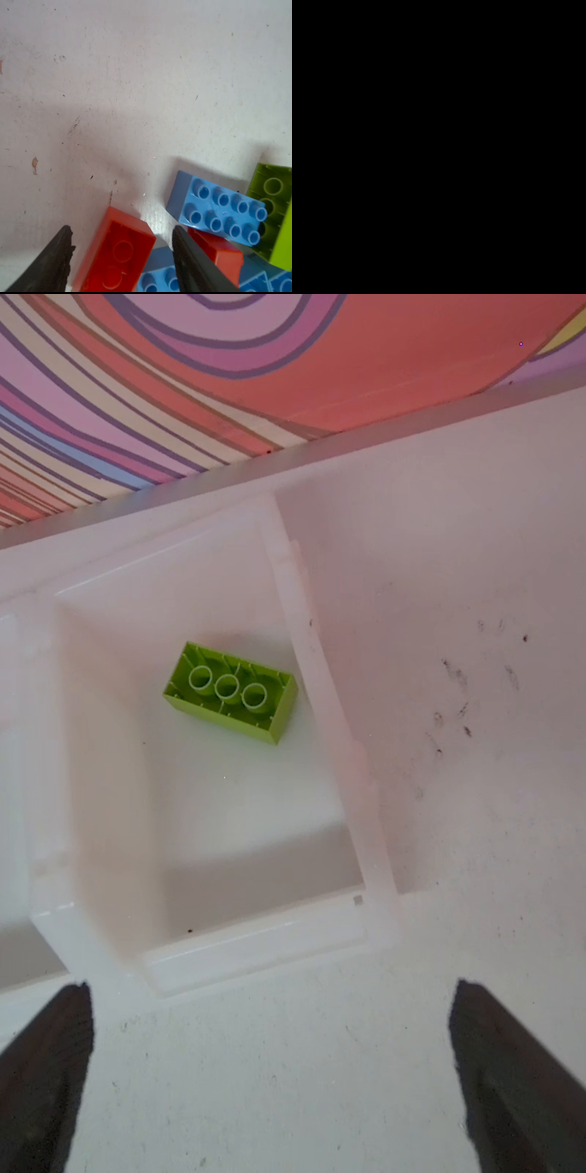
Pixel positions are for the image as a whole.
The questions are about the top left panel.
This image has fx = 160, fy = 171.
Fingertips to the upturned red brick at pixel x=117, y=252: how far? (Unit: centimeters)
1.4 cm
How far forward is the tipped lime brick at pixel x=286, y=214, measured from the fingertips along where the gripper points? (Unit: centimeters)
1.6 cm
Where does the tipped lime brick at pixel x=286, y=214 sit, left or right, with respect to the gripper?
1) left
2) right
2)
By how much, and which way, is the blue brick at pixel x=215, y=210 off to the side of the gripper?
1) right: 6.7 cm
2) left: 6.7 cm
1)
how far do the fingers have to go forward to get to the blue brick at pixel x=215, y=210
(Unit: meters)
0.021 m
